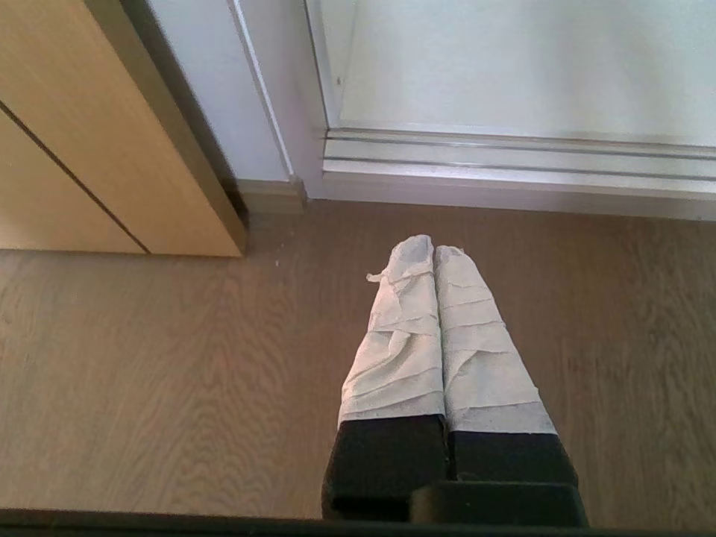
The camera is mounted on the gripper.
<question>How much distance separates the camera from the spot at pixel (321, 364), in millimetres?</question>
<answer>Its depth is about 743 millimetres.</answer>
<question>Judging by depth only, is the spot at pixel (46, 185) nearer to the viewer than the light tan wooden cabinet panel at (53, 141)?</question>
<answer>No.</answer>
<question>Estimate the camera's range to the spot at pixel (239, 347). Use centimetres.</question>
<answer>It's about 76.5 centimetres away.</answer>
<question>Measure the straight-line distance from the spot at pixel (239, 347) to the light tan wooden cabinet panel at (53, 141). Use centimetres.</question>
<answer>The distance is about 37.1 centimetres.</answer>
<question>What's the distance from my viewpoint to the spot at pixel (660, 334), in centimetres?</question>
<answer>It's about 72.7 centimetres away.</answer>
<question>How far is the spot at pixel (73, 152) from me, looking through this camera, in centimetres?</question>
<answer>The depth is 57.4 centimetres.</answer>
